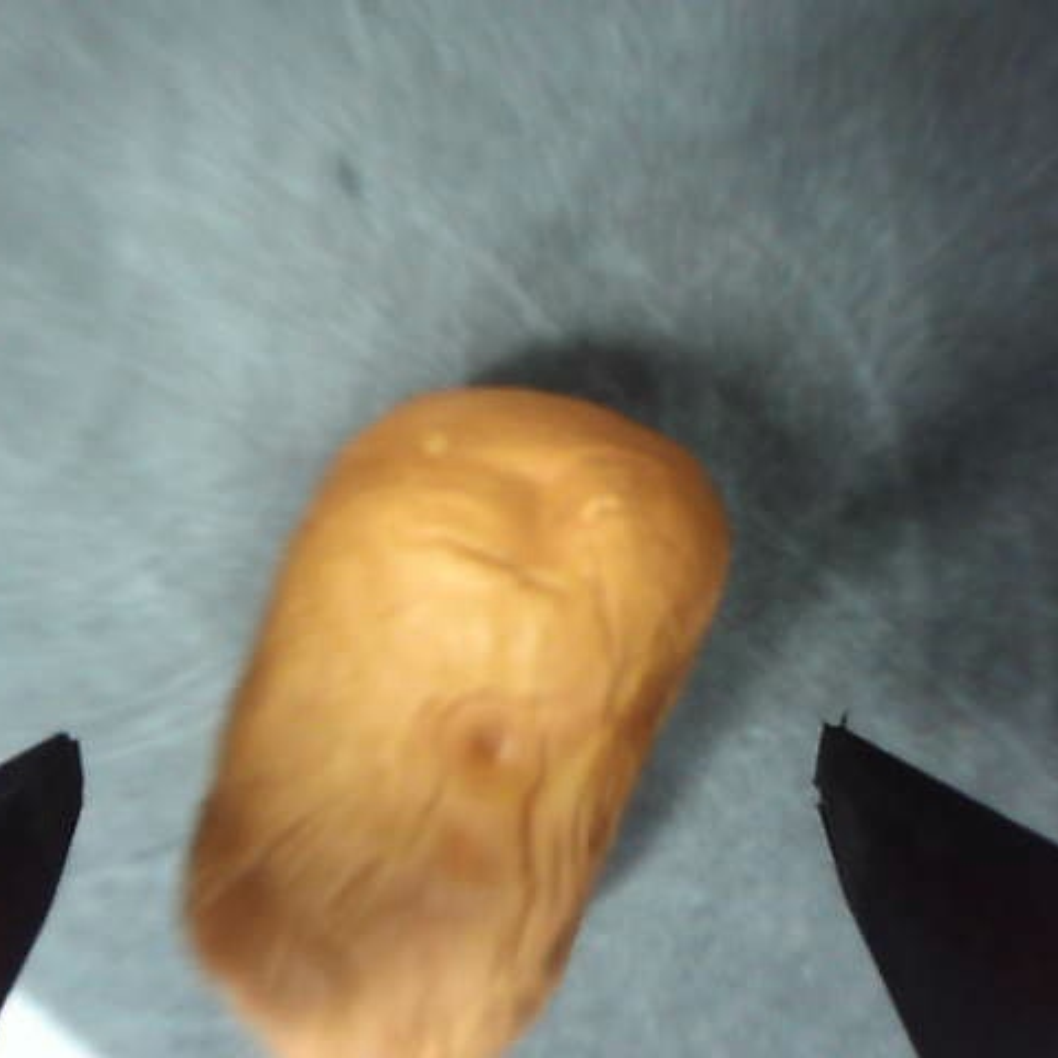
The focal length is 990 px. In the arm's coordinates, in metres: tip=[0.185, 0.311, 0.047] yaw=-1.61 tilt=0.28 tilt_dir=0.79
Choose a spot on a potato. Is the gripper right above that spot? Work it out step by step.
Potato: pixel (501, 585)
Spot straight below the gripper: (455, 764)
Error right in the picture ≈ 0.008 m
Error up in the picture ≈ 0.028 m
Picture right, in the arm's axes = (cos(yaw), sin(yaw)) = (cos(-1.61), sin(-1.61)) = (-0.039, -0.999)
Picture up, in the arm's axes = (-sin(yaw), cos(yaw)) = (0.999, -0.039)
Move = error right * picture right + error up * picture up = 0.008 * (-0.039, -0.999) + 0.028 * (0.999, -0.039) = (0.028, -0.009) m
New position = tip + move = (0.185, 0.311) + (0.028, -0.009) = (0.213, 0.302) m
Distance to move = sqrt(0.028^2 + (-0.009)^2) = 0.029 m
Lined up (within 0.02 m)? 0.029 >= 0.02, so no
